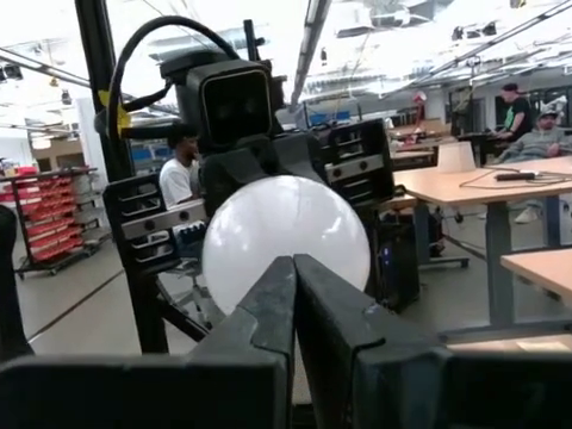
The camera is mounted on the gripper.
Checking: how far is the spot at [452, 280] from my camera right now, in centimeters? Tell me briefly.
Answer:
Seen from the camera, the spot at [452, 280] lies at a depth of 282.8 cm.
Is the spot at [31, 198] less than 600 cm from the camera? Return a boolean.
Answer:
True
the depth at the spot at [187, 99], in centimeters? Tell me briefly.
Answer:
The depth of the spot at [187, 99] is 24.3 cm.
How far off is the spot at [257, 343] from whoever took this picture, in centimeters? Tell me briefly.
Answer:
The distance from the camera to the spot at [257, 343] is 6.1 cm.
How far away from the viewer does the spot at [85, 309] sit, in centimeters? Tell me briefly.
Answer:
The camera is separated from the spot at [85, 309] by 297.1 cm.
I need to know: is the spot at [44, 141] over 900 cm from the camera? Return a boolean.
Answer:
False
